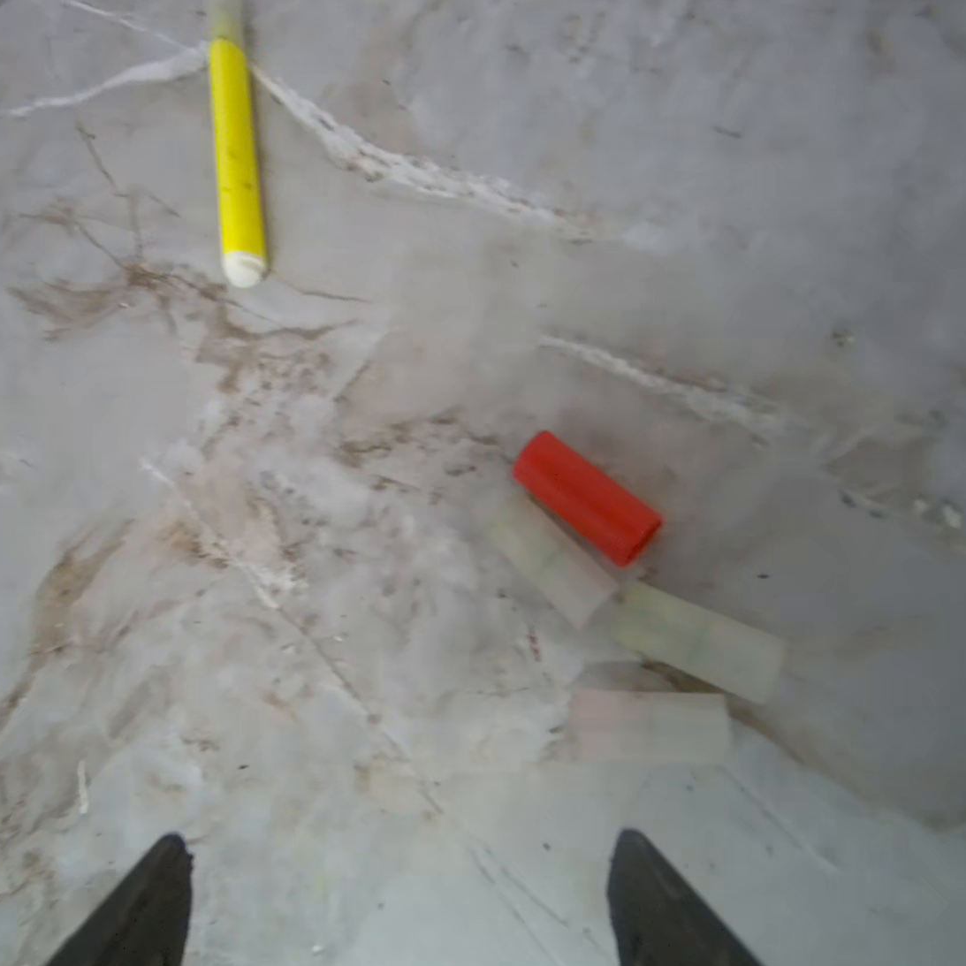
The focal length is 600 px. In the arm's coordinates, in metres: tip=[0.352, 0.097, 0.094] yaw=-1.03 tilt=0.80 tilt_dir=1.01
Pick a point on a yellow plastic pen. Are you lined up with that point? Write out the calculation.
Yellow plastic pen: at (232, 100)
Going straight down, the gripper lands at: (511, 781)
Gap right in the image ≈ -0.093 m
Gap up in the image ≈ 0.231 m
Image right, in the arm's axes = (cos(yaw), sin(yaw)) = (cos(-1.03), sin(-1.03)) = (0.515, -0.857)
Image up, in the arm's axes = (-sin(yaw), cos(yaw)) = (0.857, 0.515)
Move = gap right × image right + gap up × image up = -0.093 × (0.515, -0.857) + 0.231 × (0.857, 0.515) = (0.150, 0.199) m
Target = tip + move = (0.352, 0.097) + (0.150, 0.199) = (0.502, 0.296) m
Length of the move = √(0.150² + 0.199²) = 0.249 m
Lined up (within 0.02 m)? 0.249 ≥ 0.02, so no
